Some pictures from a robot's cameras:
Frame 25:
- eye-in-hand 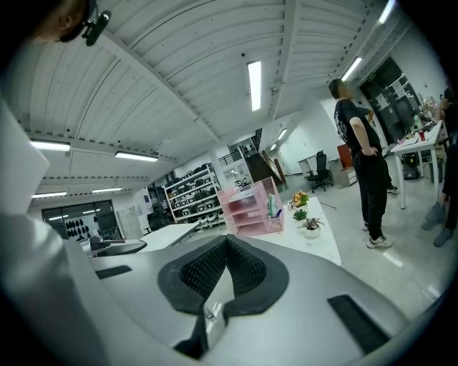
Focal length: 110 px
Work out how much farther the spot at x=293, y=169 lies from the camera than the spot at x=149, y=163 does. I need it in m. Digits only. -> 1.15
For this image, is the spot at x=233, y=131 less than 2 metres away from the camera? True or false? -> False
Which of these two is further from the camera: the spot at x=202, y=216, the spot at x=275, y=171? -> spot at x=275, y=171
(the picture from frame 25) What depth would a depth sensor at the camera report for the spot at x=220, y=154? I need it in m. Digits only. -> 4.49
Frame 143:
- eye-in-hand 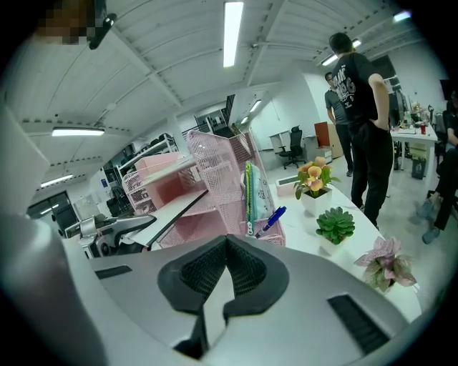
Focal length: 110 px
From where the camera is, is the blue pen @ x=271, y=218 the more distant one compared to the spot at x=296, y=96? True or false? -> False
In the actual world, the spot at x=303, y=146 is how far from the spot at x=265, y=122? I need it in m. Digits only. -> 2.05
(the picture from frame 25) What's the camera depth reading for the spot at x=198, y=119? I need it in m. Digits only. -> 2.17
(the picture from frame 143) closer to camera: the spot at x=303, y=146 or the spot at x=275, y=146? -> spot at x=303, y=146
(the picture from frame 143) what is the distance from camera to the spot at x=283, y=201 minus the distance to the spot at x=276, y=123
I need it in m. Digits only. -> -3.21
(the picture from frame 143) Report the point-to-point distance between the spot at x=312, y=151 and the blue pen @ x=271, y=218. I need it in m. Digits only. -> 3.20
